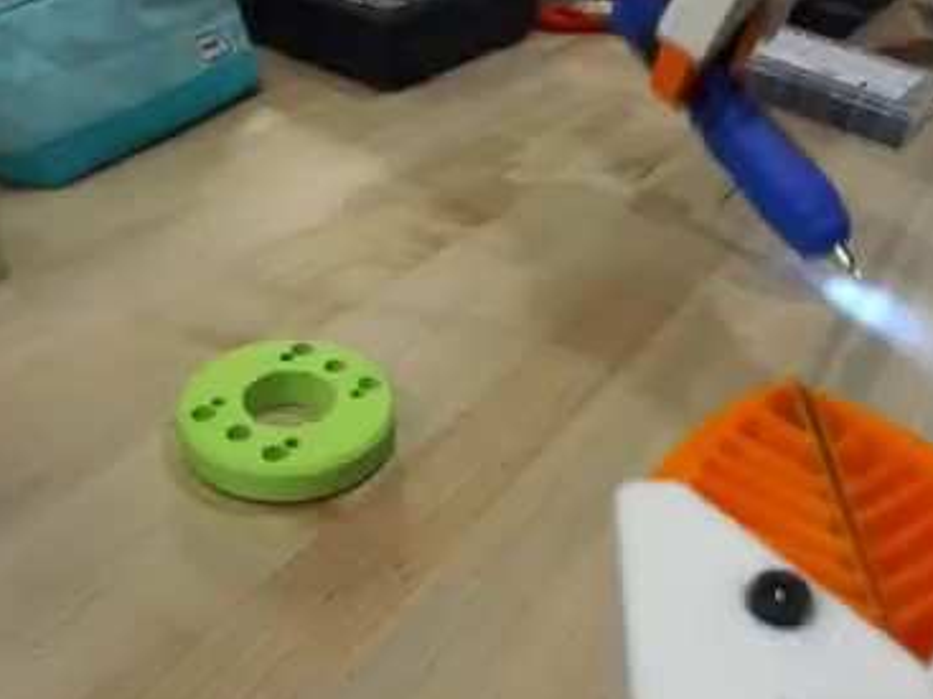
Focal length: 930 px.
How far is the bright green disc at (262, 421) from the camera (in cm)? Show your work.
Actual size ≈ 8.4 cm
Opposite edges: (179, 421), (392, 421)
Size in pixels = 392 - 179 = 213 px
Distance from the camera = focal length * actual size / size in pixels = 930 * 8.4 / 213 = 36.7 cm
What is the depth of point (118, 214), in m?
0.521
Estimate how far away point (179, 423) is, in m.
0.372
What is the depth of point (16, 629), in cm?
31.0
